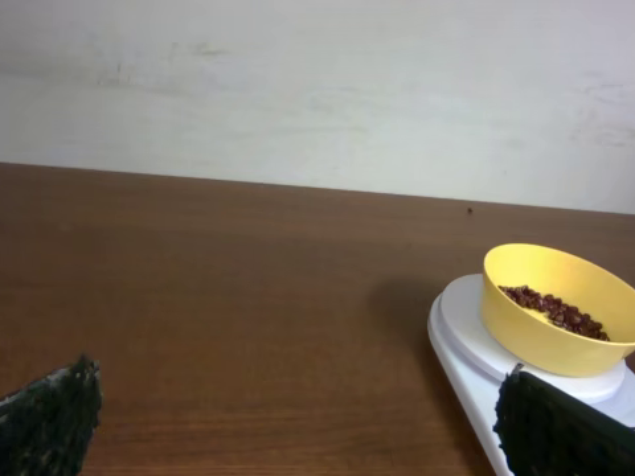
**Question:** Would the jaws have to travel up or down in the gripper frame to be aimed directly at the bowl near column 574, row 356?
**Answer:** down

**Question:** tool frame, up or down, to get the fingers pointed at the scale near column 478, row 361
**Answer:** down

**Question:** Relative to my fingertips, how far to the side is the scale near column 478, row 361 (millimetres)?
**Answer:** right 126 millimetres

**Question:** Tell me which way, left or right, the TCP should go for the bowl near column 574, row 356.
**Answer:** right

